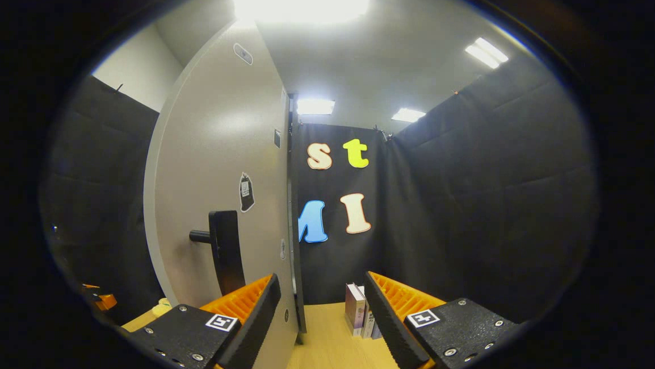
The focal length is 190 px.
Input: Okay, pixel (348, 262) versus pixel (292, 228): which one's closer to the camera?
Output: Pixel (292, 228).
Input: Estimate how far from the lens pixel (390, 206) is.
Output: 108.3 centimetres.
Input: Which is the closer of the two, pixel (326, 136) or pixel (232, 316)?
Output: Pixel (232, 316).
Input: What's the as-the-crow-flies distance from pixel (292, 228) to pixel (348, 262)?
Output: 74.5 centimetres.
Input: How far back from the lens is pixel (380, 266)?
Output: 97.0 centimetres.
